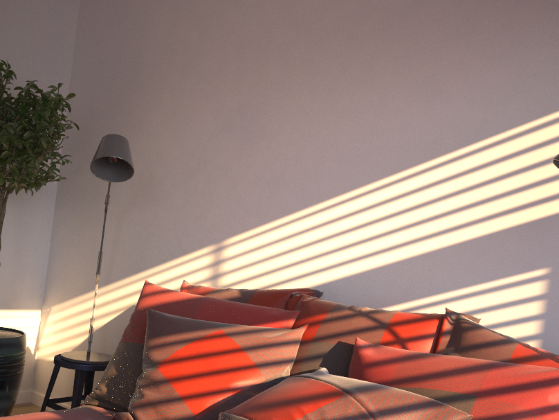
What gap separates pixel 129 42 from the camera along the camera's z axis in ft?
12.4

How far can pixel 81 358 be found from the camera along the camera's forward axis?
3.13m

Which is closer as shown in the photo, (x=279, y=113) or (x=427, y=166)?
(x=427, y=166)

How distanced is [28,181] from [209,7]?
1.36 metres

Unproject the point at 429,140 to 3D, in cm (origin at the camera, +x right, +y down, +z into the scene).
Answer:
(60, -28, 252)

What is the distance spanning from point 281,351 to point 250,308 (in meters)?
0.31

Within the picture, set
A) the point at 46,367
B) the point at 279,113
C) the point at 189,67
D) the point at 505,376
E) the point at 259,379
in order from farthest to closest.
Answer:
1. the point at 46,367
2. the point at 189,67
3. the point at 279,113
4. the point at 259,379
5. the point at 505,376

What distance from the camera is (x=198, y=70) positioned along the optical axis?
3.38 m

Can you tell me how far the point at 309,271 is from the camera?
2.77 m

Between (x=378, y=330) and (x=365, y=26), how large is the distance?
1369 mm

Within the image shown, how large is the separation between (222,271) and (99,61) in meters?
1.73

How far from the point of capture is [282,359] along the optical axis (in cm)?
212

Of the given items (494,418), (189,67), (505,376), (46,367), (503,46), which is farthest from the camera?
(46,367)

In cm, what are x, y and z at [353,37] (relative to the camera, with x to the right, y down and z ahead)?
(33, -77, 281)

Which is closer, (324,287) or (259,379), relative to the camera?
(259,379)

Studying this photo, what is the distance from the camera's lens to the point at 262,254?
2.95 metres

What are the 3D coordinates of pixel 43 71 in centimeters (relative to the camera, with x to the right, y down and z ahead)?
(-151, -88, 396)

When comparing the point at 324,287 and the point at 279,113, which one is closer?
the point at 324,287

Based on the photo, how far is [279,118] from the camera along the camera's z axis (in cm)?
300

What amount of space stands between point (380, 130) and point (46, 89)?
2.37 m

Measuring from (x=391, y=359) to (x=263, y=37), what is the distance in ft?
6.08

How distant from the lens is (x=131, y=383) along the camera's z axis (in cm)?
225

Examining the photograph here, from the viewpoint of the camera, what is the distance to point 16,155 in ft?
10.6
